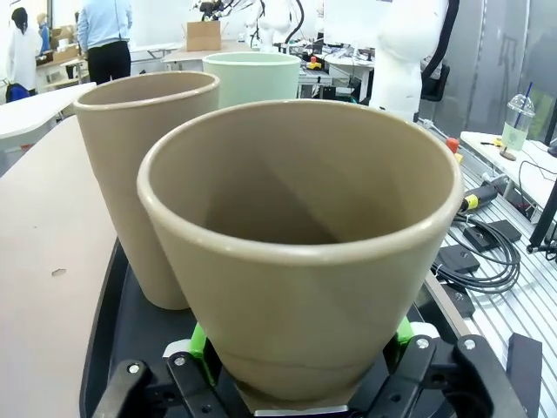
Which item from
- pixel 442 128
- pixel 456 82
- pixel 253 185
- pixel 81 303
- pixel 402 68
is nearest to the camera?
pixel 253 185

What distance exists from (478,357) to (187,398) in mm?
88

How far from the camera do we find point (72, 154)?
0.460m

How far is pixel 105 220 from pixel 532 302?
2.152 ft

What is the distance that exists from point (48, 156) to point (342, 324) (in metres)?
0.597

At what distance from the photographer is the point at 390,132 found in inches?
3.71

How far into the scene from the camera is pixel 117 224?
179mm

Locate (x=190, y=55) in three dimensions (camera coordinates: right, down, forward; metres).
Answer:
(-0.576, -1.029, 1.845)

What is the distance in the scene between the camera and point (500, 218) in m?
0.608

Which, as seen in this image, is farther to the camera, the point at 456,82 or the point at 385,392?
the point at 456,82

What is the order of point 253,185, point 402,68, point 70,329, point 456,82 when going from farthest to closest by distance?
point 456,82 > point 402,68 > point 70,329 > point 253,185

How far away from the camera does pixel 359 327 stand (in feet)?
0.214

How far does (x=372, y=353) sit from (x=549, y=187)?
0.883 m

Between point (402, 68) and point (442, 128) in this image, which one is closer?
point (402, 68)

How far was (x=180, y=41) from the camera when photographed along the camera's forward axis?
3952mm

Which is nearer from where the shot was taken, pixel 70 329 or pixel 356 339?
pixel 356 339

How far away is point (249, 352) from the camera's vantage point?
2.96 inches

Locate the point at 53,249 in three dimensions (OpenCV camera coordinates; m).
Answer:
(-0.234, 0.039, 0.270)

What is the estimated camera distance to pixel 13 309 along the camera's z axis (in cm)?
20.1

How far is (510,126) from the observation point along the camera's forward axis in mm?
700

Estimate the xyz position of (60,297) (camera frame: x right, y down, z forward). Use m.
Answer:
(-0.190, 0.075, 0.223)

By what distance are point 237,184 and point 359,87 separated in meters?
2.426

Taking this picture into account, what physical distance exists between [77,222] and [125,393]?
11.77 inches
